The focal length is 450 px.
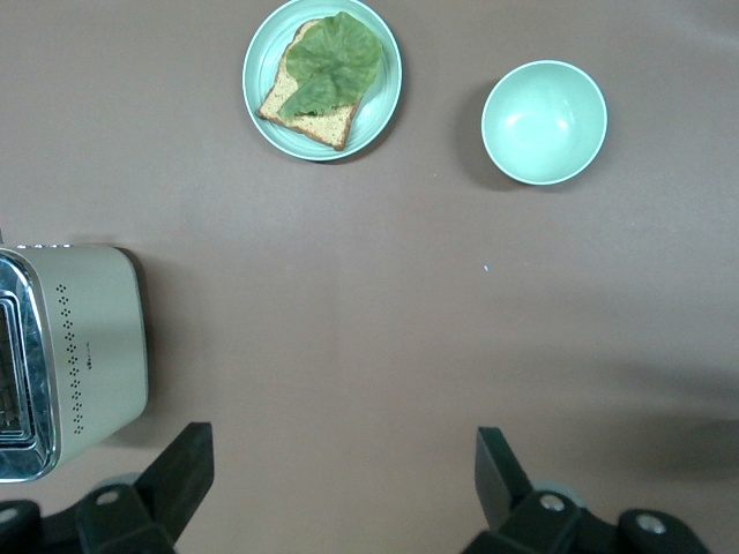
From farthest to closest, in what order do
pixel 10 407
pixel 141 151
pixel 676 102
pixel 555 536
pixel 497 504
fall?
pixel 141 151
pixel 676 102
pixel 10 407
pixel 497 504
pixel 555 536

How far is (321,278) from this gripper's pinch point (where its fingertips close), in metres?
0.438

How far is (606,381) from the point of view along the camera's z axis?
1.849 feet

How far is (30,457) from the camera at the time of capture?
0.466 metres

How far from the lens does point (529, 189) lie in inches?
21.74

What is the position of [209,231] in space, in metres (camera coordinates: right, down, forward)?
(-0.221, -0.069, 0.604)

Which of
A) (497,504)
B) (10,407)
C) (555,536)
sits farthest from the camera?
(10,407)

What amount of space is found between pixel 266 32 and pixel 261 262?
289 millimetres

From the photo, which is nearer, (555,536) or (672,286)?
(555,536)

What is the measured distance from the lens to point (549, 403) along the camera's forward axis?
57.4 cm

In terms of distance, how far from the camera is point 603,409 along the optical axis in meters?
0.567

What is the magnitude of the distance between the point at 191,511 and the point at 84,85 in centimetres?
66.9

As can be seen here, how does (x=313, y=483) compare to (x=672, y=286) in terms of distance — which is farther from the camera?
(x=313, y=483)

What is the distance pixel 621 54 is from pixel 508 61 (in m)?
0.131

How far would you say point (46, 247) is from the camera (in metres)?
0.510

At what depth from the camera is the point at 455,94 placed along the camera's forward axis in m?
0.551

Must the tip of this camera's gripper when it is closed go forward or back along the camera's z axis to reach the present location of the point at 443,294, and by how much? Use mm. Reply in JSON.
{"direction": "forward", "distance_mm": 412}

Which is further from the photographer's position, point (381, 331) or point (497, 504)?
point (381, 331)

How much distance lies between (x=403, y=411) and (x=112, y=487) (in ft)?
1.691

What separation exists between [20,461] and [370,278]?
1.414ft

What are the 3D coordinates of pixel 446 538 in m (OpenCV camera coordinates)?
(0.100, 0.351, 0.608)

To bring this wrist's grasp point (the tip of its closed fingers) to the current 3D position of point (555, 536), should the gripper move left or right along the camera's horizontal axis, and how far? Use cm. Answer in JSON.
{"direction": "right", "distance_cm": 4.9}

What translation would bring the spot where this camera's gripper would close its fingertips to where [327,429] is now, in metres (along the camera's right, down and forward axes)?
(-0.052, 0.141, 0.449)

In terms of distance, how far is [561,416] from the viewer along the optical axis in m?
0.574

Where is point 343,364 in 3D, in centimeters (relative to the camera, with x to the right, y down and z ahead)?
(-4.0, 11.0, 60.1)

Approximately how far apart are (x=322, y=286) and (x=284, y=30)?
327mm

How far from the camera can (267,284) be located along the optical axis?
602 millimetres
